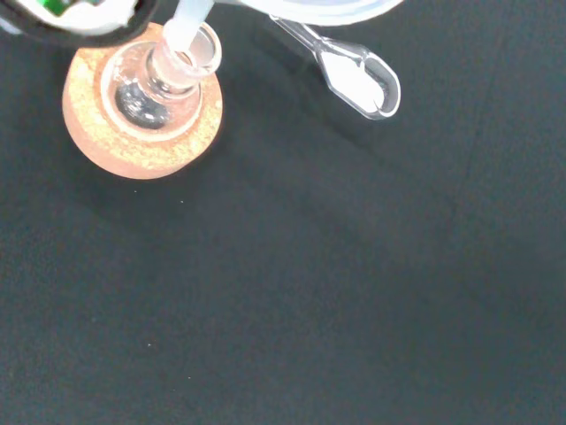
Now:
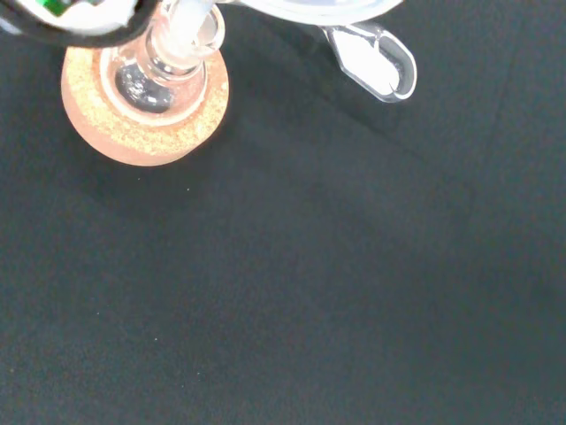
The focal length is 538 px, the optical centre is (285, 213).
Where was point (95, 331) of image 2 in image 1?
[92, 337]
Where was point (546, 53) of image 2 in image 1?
[524, 73]
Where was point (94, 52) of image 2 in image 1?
[95, 72]
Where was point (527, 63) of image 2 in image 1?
[506, 82]
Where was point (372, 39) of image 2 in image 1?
[359, 60]
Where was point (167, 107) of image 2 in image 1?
[164, 124]
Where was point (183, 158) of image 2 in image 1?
[178, 172]
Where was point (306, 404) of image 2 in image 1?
[293, 408]
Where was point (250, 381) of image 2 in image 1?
[239, 385]
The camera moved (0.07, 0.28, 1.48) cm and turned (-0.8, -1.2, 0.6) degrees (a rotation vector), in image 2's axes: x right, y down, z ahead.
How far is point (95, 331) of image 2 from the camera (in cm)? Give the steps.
Match in image 1: (92, 337)
Lens distortion: small
Corrected for the turn = (92, 337) rotated by (0.8, 1.2, -0.6) degrees = (106, 330)
Parallax in x = 106 - 95 = 11 px
Pixels from centre = 106 - 285 = -179 px
Depth = (focal length · move right - pixels from centre · move ahead) / parallax = (538 · 0.07 - (-179) · 1.48) / 11 = (37.66 - (-264.92)) / 11 = 302.58 / 11 = 27.5 cm
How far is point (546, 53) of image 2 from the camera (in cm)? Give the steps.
Match in image 1: (524, 73)
Lens distortion: small
Corrected for the turn = (524, 73) rotated by (0.8, 1.2, -0.6) degrees = (537, 61)
Parallax in x = 537 - 546 = -9 px, too small to triangulate
Depth ≈ 44.6 cm
